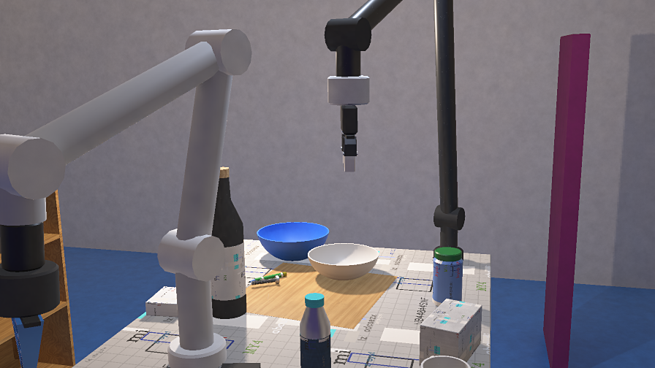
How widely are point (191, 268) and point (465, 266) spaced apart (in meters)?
0.789

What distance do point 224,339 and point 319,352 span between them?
0.208m

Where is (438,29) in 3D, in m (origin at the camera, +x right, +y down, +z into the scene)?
(0.248, -0.346, 1.419)

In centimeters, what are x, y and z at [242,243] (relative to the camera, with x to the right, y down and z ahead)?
(-17.0, 11.9, 127.0)

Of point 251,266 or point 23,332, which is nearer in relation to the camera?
point 23,332

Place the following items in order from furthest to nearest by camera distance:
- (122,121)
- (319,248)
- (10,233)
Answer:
(319,248) → (122,121) → (10,233)

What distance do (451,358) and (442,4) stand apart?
80.4cm

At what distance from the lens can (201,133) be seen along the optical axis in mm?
1034

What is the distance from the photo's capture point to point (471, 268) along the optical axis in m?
1.551

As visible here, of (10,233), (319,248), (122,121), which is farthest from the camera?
(319,248)

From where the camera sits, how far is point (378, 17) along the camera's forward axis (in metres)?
1.126

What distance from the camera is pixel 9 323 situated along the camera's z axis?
1.863 meters

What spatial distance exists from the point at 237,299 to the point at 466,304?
1.477ft

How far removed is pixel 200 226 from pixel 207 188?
2.52 inches

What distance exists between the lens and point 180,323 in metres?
1.064

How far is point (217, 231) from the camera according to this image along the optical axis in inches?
48.71

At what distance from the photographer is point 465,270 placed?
1.536m

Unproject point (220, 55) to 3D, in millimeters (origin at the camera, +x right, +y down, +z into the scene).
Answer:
(-171, -206, 1013)

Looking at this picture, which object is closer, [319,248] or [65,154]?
[65,154]

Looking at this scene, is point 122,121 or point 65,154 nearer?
point 65,154

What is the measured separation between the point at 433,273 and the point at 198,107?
23.53 inches

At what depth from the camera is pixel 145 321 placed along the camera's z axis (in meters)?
1.268

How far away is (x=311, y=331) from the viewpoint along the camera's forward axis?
975 mm
